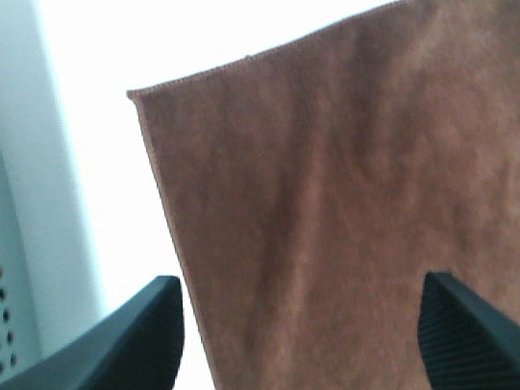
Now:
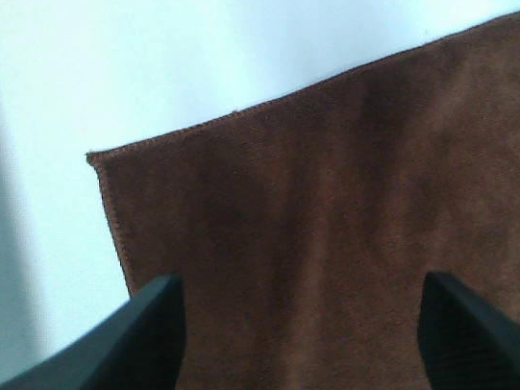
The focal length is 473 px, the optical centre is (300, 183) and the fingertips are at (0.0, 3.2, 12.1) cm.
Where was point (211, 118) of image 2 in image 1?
[227, 62]
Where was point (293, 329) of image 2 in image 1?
[297, 233]
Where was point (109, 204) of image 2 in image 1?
[146, 130]
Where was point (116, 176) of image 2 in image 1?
[151, 108]
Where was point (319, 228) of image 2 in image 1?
[318, 150]
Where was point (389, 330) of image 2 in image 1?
[378, 235]
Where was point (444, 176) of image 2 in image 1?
[422, 107]
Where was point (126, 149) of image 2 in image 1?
[159, 87]
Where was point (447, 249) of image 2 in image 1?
[425, 168]
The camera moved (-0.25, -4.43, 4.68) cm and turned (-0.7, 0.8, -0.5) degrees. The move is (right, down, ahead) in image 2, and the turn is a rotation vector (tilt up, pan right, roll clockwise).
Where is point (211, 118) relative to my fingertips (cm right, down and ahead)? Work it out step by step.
In image 1: (227, 62)
Lens distortion: small
Corrected for the turn = (227, 62) rotated by (0.7, -0.8, 0.5) degrees = (221, 55)
Parallax in y = 55 - 118 = -63 px
Pixels from centre = 55 - 183 = -128 px
Depth = (focal length · move down - pixels from centre · move ahead) / parallax = (473 · (-4.43) - (-128) · 4.68) / (-63) = (-2095.39 - (-599.04)) / (-63) = -1496.35 / (-63) = 23.8 cm
Right of the camera = (x - centre x) · depth / focal length = (211 - 300) · 23.8 / 473 = -4.5 cm
Down from the camera = (y - centre y) · depth / focal length = (118 - 183) · 23.8 / 473 = -3.3 cm
Offset = (right, down, depth) - fingertips = (-4.5, -3.3, 23.8) - (0.0, 3.2, 12.1) = (-4.5, -6.5, 11.7) cm
Between the fingers? no
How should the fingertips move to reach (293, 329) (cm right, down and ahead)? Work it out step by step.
In image 1: (297, 233)
Lens distortion: small
Corrected for the turn = (297, 233) rotated by (0.7, -0.8, 0.5) degrees = (290, 227)
Parallax in y = 227 - 329 = -102 px
Pixels from centre = 227 - 183 = 44 px
Depth = (focal length · move down - pixels from centre · move ahead) / parallax = (473 · (-4.43) - 44 · 4.68) / (-102) = (-2095.39 - 205.92) / (-102) = -2301.31 / (-102) = 22.6 cm
Right of the camera = (x - centre x) · depth / focal length = (293 - 300) · 22.6 / 473 = -0.3 cm
Down from the camera = (y - centre y) · depth / focal length = (329 - 183) · 22.6 / 473 = 7.0 cm
Offset = (right, down, depth) - fingertips = (-0.3, 7.0, 22.6) - (0.0, 3.2, 12.1) = (-0.3, 3.8, 10.5) cm
Between the fingers? no
